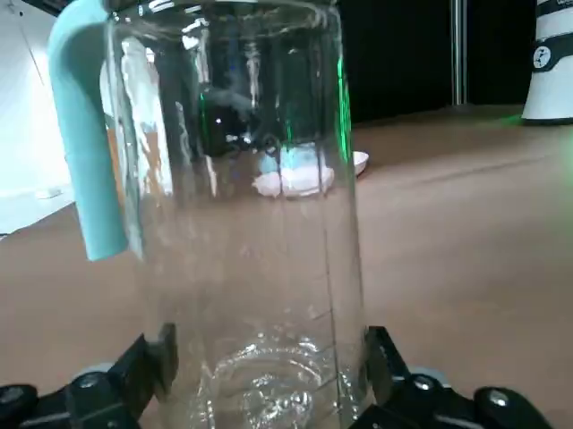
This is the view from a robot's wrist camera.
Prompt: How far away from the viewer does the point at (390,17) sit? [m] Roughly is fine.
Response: 1.16 metres

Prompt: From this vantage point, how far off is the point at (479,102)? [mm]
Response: 1202 millimetres

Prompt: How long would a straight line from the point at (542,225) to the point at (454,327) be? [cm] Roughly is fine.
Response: 15 centimetres

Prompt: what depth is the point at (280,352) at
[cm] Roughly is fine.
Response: 13 centimetres

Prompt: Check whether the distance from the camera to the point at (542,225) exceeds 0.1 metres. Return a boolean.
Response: true

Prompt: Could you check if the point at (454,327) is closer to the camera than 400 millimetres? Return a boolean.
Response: true

